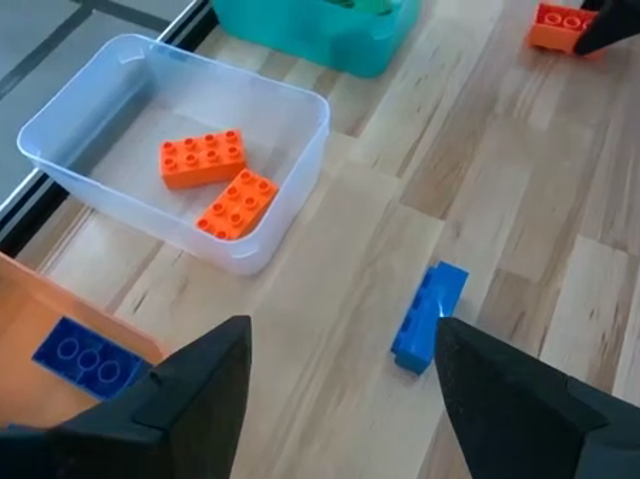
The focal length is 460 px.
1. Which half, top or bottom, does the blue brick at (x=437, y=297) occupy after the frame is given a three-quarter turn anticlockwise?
bottom
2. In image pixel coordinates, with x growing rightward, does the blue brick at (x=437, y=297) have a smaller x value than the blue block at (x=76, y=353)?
no
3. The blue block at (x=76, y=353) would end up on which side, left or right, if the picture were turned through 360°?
left
